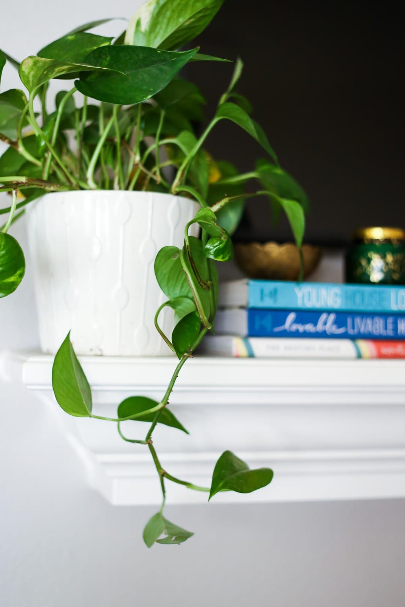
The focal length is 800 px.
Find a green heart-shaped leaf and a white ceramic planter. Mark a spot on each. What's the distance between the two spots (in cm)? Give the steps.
Green heart-shaped leaf: at (132, 74), depth ≈ 60.5 cm
White ceramic planter: at (103, 268), depth ≈ 70.4 cm
Difference in the image plane ≈ 14.7 cm
Depth difference = 70.4 - 60.5 = 9.9 cm
Total distance = √(difference in the image plane² + depth difference²) = √(14.7² + 9.9²) = 17.7 cm
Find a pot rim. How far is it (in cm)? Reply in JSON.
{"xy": [108, 193], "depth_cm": 70.2}
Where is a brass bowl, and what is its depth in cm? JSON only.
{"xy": [276, 260], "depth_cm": 92.8}
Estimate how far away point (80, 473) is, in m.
0.912
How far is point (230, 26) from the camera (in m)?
0.976
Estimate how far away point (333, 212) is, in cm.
101.6
